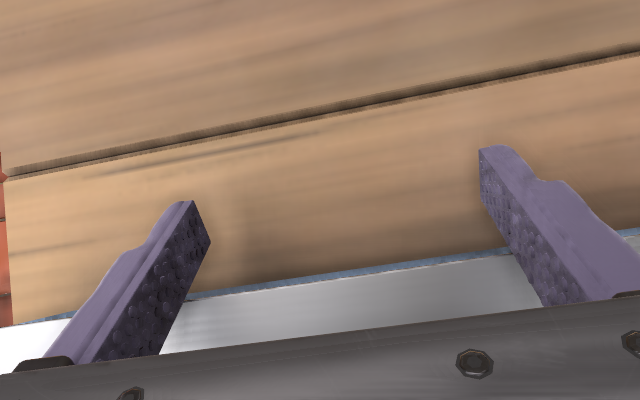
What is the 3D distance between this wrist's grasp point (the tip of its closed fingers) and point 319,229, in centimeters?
3.5

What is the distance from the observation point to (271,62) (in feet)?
0.64

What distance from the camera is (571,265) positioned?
0.09m

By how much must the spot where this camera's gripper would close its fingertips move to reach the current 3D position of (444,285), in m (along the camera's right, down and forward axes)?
(0.033, 0.027, -0.024)

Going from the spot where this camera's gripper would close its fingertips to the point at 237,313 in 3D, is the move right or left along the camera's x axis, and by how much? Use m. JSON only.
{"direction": "left", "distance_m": 0.032}

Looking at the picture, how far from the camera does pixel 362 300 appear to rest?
0.13 meters

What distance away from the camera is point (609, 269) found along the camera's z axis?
0.08 m

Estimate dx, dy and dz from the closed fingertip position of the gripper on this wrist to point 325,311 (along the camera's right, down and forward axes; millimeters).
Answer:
(-3, 36, -19)

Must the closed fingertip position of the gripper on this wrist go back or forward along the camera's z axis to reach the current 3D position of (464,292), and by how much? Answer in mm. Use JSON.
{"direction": "back", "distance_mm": 25}

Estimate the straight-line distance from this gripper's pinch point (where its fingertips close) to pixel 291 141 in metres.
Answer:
0.05

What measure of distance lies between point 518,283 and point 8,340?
0.569 feet

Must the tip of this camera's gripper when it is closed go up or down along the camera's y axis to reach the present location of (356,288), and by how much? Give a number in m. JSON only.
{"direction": "down", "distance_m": 0.028}

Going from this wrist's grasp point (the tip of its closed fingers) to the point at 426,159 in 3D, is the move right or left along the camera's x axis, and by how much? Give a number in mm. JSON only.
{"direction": "right", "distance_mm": 40}

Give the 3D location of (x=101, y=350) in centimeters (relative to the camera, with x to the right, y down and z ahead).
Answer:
(-5.0, 3.4, 9.5)

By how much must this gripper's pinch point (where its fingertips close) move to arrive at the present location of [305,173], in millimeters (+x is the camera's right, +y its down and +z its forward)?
(-12, -11, 35)

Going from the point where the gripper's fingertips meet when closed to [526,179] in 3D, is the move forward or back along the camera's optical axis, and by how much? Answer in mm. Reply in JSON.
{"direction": "back", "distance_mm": 37}

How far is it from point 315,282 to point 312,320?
0.039 feet

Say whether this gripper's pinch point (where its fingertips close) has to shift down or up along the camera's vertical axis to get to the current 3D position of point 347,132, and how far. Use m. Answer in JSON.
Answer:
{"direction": "up", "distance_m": 0.029}

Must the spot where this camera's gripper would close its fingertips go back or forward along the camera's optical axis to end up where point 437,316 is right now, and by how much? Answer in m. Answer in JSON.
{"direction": "back", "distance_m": 0.025}
